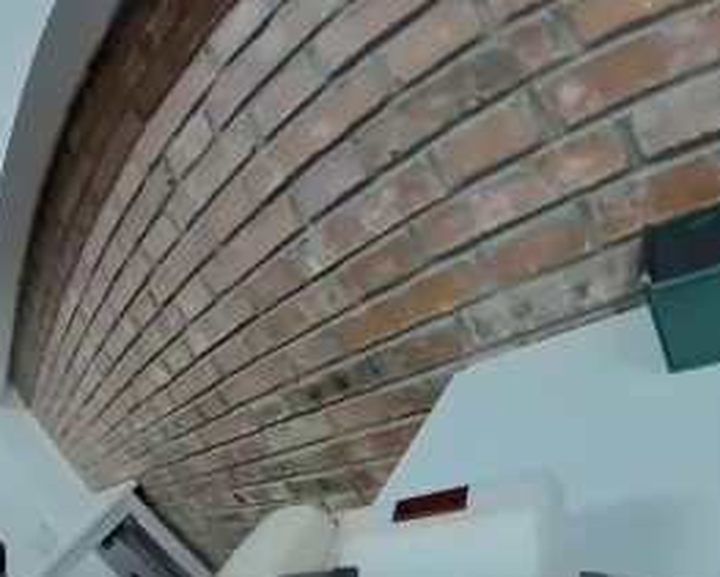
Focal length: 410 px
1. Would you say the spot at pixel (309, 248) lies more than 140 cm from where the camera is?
No
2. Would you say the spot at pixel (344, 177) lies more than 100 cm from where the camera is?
No
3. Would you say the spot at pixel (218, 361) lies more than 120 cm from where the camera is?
No
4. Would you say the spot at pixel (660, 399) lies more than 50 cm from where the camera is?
No
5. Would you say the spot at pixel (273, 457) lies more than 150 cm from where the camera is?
No
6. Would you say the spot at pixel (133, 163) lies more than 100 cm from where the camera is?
No
